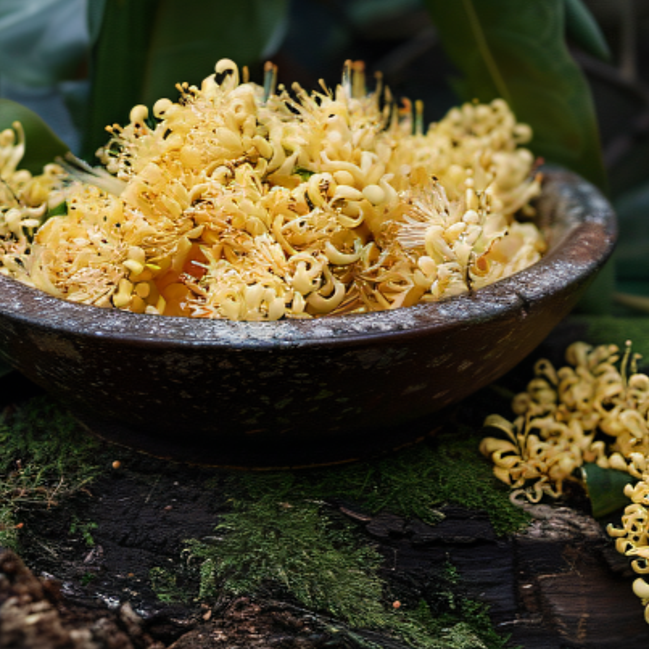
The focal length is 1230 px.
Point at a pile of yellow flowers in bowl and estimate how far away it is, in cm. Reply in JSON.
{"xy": [255, 266], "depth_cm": 26.8}
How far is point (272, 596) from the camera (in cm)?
27.1
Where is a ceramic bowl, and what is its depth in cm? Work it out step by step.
Location: (281, 356)
Endpoints: (8, 361), (572, 308)
Span in pixels = sqrt((572 - 8)**2 + (361 - 308)**2) = 566 px
Physical span ~ 12.0 cm
Depth = focal length * physical span / span in pixels = 1230 * 12.0 / 566 = 26.1 cm
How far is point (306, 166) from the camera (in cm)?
28.1
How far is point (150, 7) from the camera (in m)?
0.360
